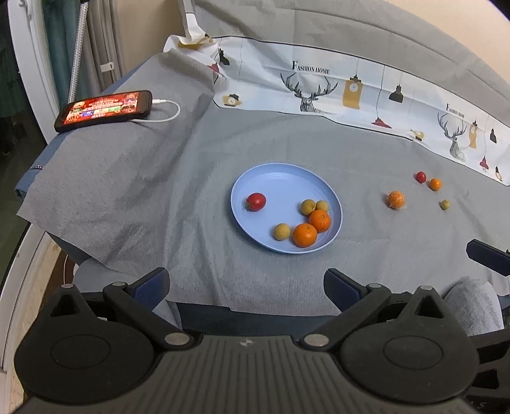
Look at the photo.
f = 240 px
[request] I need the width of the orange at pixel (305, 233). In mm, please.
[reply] 39
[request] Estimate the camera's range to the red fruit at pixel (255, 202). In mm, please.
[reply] 392
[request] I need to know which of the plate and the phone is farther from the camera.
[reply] plate
